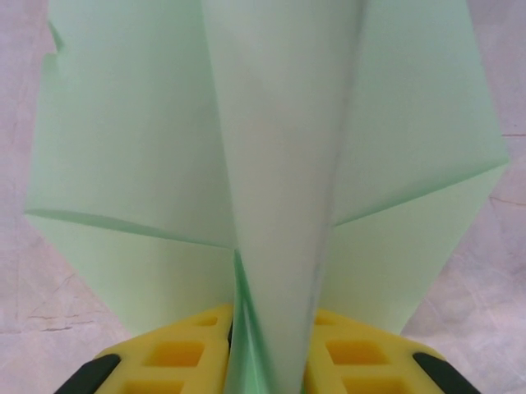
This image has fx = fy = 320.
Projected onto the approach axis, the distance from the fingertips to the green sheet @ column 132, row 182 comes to 0.9 cm.
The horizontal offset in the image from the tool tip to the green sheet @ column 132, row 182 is 3.4 cm to the left.
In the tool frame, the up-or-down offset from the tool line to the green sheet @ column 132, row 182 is 3.9 cm up.
